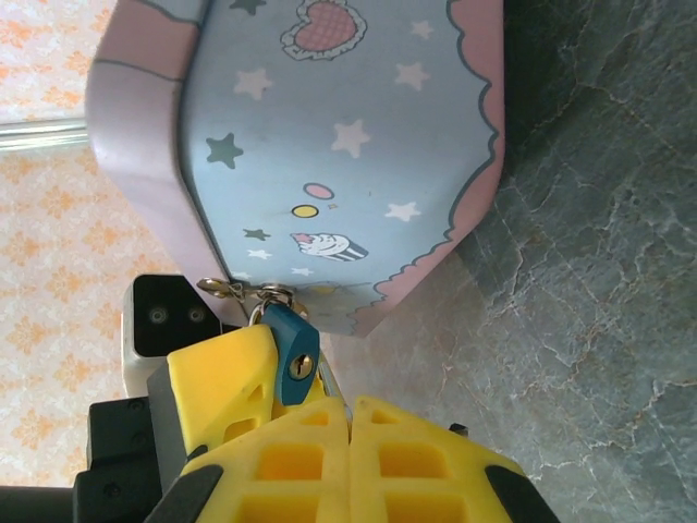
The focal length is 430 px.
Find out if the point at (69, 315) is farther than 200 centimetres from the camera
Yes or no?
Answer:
no
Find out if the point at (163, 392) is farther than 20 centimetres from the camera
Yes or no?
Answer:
no
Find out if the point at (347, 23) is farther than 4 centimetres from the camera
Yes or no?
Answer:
yes
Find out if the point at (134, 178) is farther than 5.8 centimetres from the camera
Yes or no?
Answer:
yes
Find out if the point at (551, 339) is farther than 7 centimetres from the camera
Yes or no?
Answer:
yes
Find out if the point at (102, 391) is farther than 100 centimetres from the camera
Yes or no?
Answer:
no
